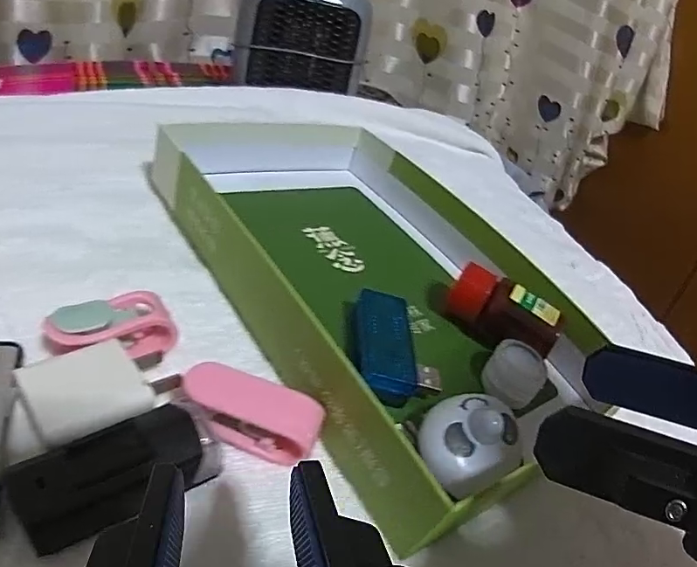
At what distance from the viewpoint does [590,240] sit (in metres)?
1.070

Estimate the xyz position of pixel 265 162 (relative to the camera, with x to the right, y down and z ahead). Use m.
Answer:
(-0.049, -0.076, 0.326)

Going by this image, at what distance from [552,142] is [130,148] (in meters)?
0.853

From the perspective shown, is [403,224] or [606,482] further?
[403,224]

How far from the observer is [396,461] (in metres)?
0.154

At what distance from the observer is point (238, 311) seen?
22.8 centimetres

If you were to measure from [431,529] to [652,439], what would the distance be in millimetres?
71

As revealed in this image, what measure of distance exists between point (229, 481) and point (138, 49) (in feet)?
2.128

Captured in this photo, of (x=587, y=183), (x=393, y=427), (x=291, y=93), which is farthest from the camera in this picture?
(x=587, y=183)

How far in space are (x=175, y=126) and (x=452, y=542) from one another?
241 mm

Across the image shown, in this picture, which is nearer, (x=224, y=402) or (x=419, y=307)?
(x=224, y=402)

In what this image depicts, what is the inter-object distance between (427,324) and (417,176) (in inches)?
4.35

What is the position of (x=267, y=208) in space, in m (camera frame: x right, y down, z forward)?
(-0.044, -0.042, 0.296)

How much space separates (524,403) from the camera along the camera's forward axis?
227 millimetres

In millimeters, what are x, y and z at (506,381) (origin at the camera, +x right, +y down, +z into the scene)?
(69, 40, 223)

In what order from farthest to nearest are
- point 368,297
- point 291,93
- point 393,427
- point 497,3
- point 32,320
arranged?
point 497,3
point 291,93
point 368,297
point 32,320
point 393,427

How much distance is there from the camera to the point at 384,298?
23.6 centimetres

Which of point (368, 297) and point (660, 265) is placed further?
point (660, 265)

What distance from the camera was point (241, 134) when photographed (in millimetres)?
304

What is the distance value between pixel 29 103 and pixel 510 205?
1.267ft

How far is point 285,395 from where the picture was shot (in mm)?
173

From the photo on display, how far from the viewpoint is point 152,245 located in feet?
0.820

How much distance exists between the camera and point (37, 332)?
18.3cm
